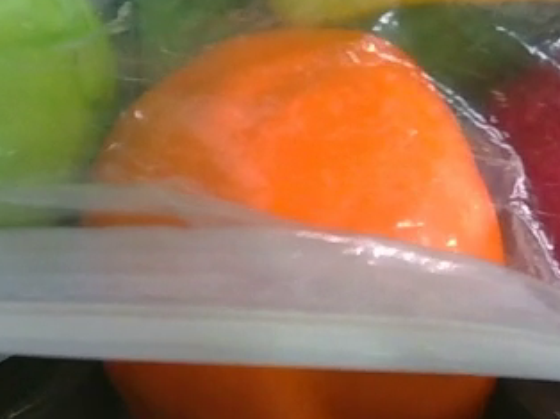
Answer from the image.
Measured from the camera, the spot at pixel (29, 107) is eleven centimetres away.
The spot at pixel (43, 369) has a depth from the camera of nine centimetres.
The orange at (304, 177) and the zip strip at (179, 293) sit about two centimetres from each other.
